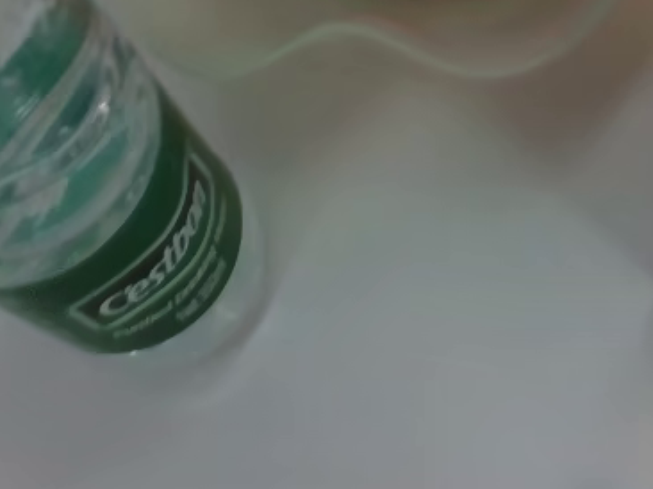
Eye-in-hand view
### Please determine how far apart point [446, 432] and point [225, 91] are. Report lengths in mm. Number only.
116

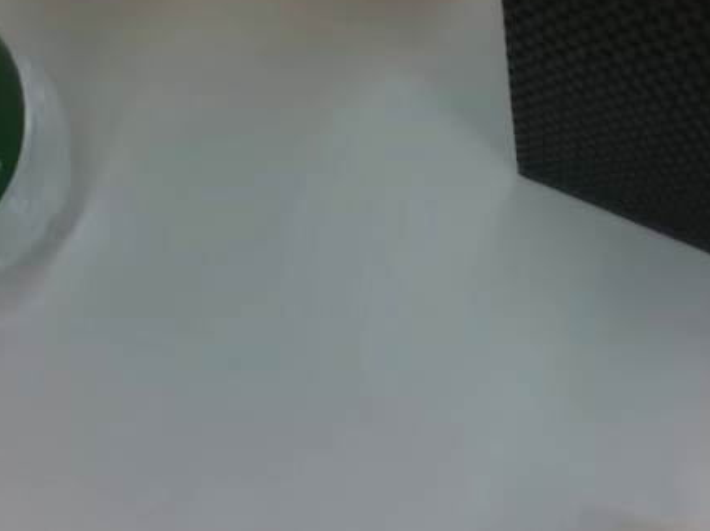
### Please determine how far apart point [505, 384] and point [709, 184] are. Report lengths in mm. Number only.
61

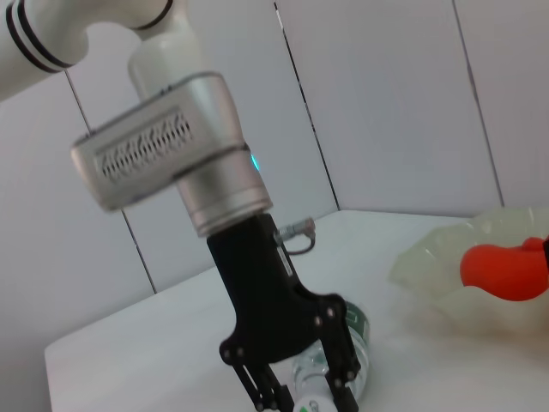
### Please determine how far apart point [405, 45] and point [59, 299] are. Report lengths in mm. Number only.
675

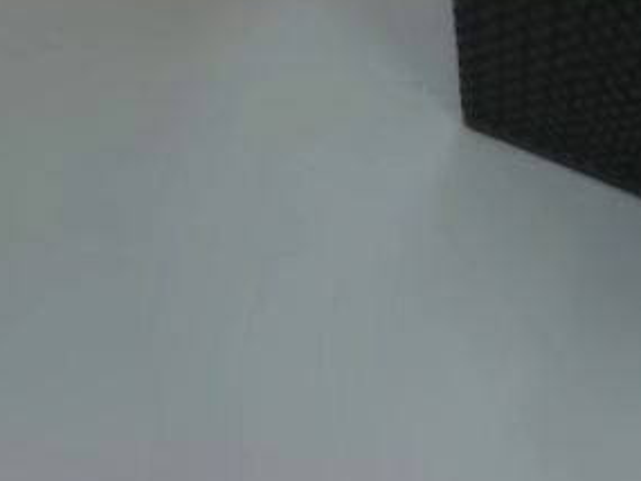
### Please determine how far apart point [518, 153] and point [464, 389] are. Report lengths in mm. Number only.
36

